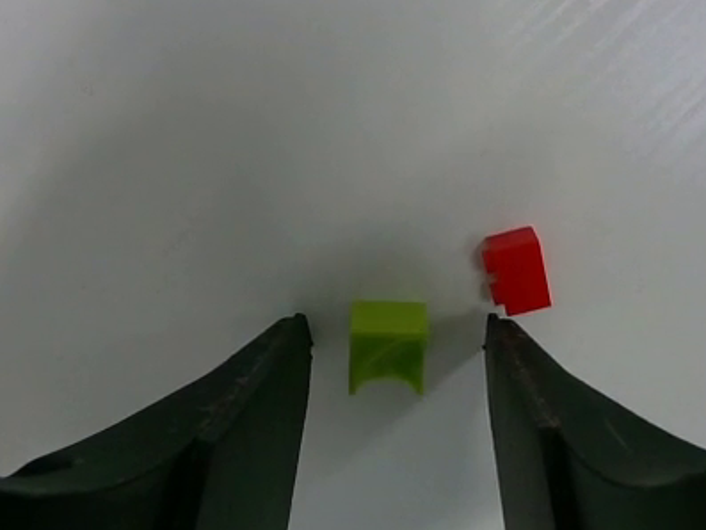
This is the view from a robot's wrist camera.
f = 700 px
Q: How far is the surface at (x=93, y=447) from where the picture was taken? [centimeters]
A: 8.5 centimeters.
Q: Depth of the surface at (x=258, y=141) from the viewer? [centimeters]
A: 13.6 centimeters.
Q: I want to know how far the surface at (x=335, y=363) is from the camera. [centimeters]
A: 15.7 centimeters.
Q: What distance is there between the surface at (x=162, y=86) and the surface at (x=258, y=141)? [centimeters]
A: 2.0 centimeters.
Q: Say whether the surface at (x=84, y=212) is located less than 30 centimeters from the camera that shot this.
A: Yes.
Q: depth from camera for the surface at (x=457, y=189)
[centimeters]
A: 13.9 centimeters.
